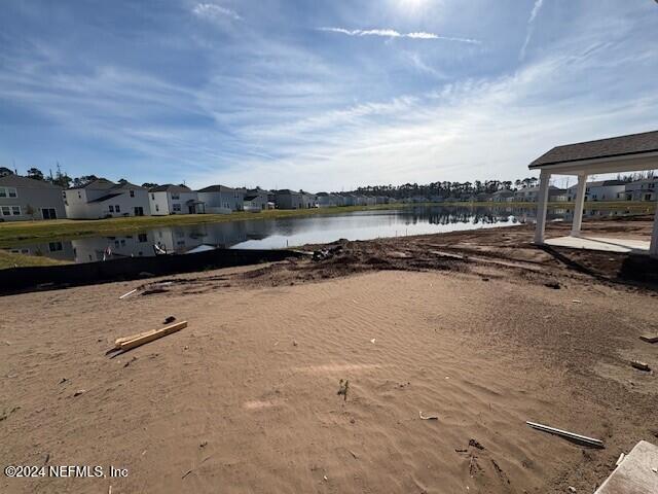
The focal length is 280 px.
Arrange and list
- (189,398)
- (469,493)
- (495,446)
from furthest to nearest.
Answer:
(189,398)
(495,446)
(469,493)

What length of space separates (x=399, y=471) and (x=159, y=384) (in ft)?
11.7

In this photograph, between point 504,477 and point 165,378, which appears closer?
point 504,477

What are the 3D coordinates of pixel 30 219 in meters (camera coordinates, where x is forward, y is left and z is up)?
(42.56, 45.10, 4.11)

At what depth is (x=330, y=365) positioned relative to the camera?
468cm

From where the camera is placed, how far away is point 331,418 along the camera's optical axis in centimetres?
349

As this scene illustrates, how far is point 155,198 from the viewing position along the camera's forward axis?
61344mm

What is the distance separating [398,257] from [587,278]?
23.0 feet

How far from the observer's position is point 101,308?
27.4ft

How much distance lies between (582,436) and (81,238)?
124ft

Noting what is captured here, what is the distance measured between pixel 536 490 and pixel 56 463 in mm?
4890

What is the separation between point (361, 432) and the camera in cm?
327

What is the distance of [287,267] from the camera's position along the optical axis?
12836 millimetres

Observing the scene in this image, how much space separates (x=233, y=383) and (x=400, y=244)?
1567cm

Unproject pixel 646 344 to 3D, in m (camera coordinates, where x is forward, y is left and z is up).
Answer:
(5.25, -5.91, -1.81)

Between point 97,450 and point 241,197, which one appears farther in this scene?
point 241,197

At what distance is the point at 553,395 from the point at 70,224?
4930 centimetres

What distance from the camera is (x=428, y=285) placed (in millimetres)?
9445

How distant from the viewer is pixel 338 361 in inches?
189

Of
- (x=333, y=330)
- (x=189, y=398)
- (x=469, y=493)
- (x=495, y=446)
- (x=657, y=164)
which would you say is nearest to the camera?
(x=469, y=493)

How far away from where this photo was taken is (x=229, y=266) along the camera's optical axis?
1408 cm

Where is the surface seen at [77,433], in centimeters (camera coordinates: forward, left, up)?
(340, 303, -225)

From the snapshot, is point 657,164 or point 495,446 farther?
point 657,164
